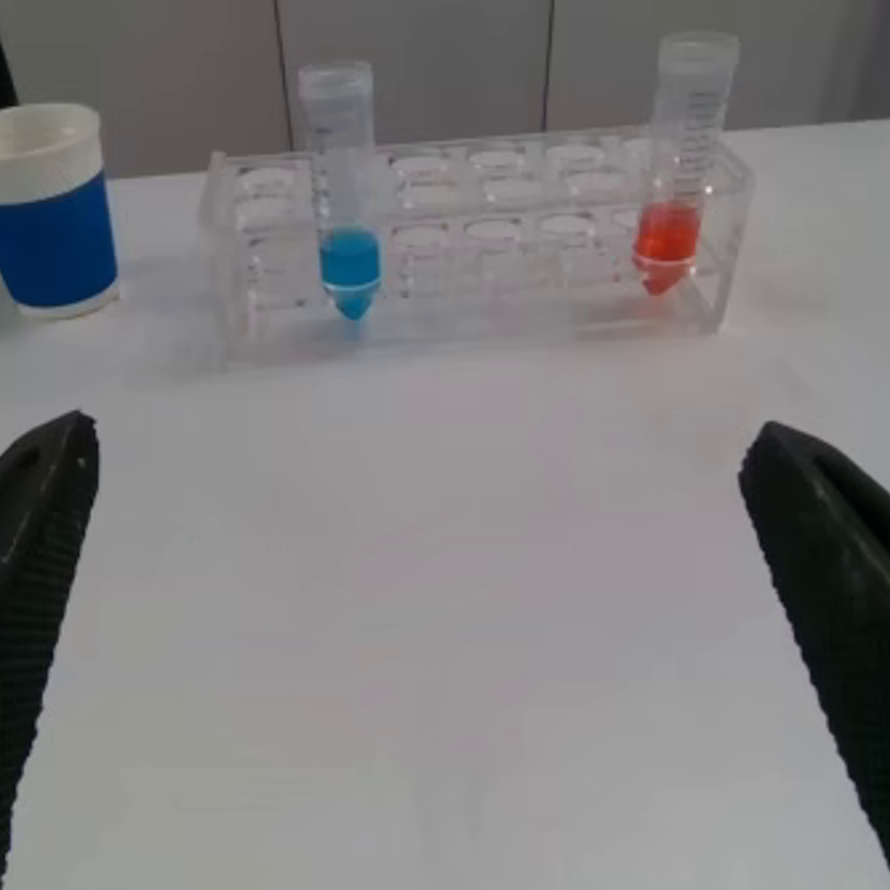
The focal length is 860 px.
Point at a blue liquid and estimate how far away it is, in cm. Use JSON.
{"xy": [350, 270], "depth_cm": 39.6}
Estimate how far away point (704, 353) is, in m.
0.394
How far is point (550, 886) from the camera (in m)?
0.220
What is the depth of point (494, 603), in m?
0.292
